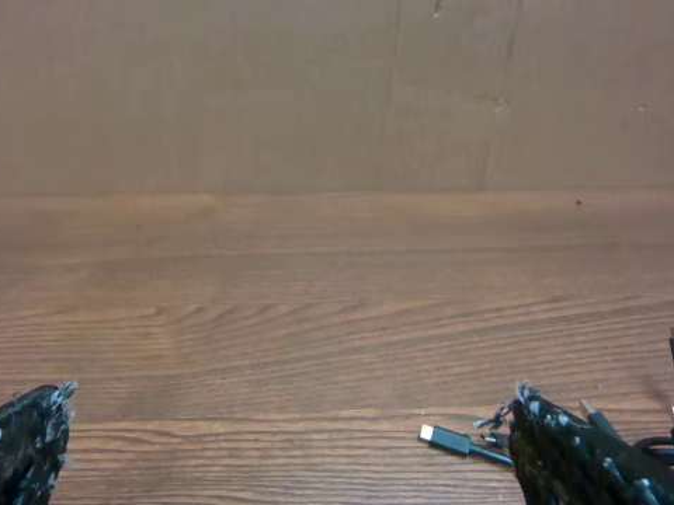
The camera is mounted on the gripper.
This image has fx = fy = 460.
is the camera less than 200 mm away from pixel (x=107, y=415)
no

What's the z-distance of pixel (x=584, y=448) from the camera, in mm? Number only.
77

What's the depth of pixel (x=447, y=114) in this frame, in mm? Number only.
605

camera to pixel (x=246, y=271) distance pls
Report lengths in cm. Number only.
44.4

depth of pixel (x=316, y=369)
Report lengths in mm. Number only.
337

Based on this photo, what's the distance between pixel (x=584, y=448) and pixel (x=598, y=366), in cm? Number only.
32.9

